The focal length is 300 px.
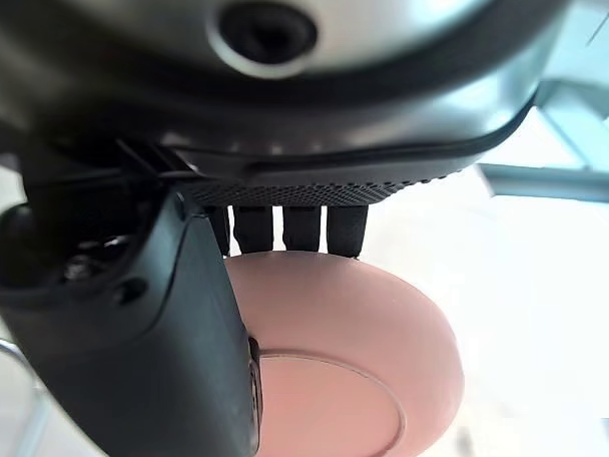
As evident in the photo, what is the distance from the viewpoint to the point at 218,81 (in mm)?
52

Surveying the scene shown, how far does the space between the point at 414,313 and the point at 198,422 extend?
0.293 feet

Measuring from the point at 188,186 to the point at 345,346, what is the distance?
0.088 metres

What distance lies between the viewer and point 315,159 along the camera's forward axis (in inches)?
2.53

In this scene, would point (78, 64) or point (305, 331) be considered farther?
point (305, 331)

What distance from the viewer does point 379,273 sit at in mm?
111

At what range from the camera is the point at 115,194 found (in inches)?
2.19

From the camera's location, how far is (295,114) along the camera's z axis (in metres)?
0.057

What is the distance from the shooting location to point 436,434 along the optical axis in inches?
5.66

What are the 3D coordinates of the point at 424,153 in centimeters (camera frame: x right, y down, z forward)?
(2.5, -1.6, 6.5)

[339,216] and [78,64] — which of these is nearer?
[78,64]

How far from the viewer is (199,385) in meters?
0.070

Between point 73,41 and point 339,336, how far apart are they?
0.112m

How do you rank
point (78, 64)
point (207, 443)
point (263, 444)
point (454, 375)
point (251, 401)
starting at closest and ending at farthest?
point (78, 64)
point (207, 443)
point (251, 401)
point (454, 375)
point (263, 444)

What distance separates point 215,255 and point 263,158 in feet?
0.097

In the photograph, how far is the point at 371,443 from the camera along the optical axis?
0.503ft

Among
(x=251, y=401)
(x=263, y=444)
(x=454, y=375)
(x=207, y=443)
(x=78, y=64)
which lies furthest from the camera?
(x=263, y=444)

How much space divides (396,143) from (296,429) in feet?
0.512

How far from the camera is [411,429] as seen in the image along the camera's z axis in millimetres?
140

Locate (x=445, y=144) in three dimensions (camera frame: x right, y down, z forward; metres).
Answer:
(0.029, -0.017, 0.064)

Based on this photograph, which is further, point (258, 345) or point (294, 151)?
point (258, 345)

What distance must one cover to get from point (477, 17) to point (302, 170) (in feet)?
0.125

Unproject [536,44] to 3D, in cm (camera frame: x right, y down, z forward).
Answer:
(3.6, -2.9, 4.8)
